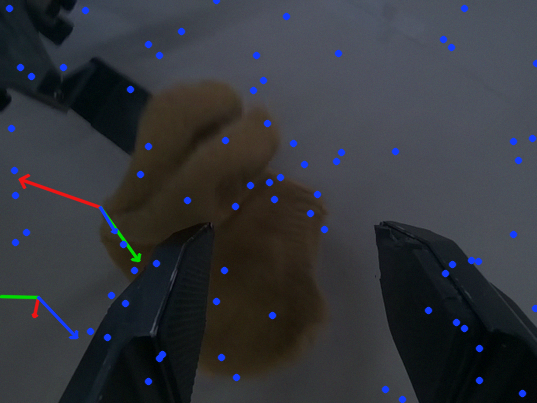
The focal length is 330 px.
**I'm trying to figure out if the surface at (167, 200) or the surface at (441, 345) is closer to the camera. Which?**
surface at (441, 345)

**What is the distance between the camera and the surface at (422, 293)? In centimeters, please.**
6.9

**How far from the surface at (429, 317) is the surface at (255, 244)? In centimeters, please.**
7.5

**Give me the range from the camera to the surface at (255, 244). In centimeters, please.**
13.1

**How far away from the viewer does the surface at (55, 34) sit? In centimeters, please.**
14.2

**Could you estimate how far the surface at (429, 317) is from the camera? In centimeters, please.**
6.7

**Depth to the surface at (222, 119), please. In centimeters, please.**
10.8

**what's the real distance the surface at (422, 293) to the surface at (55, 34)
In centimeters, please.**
17.1

